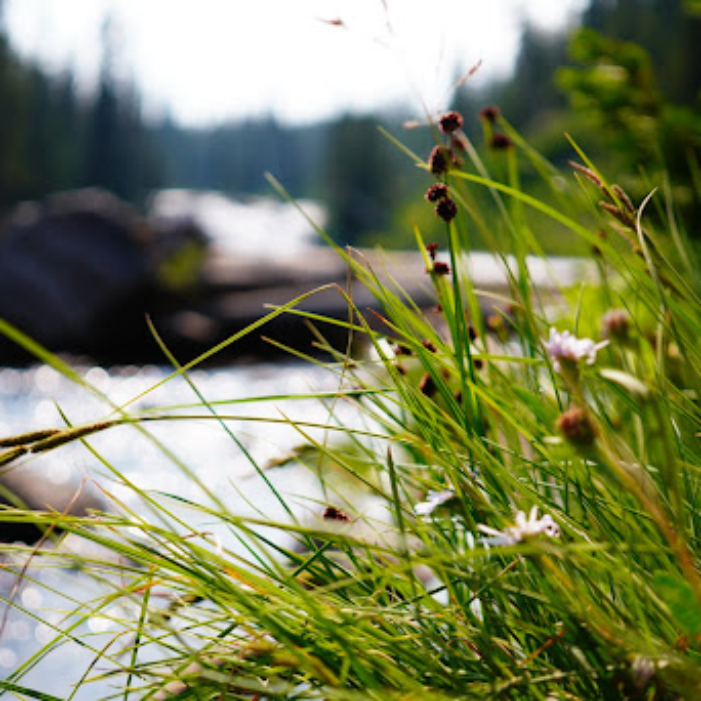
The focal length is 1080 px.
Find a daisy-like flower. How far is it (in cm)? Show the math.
Position in the image: (521, 529)
Endpoints: (484, 540), (556, 523)
Size in the image = √((556 - 484)² + (540 - 523)²) = 74 px
Actual size ≈ 3.0 cm
Depth = focal length · actual size / size in the image = 1080 · 3.0 / 74 = 43.8 cm
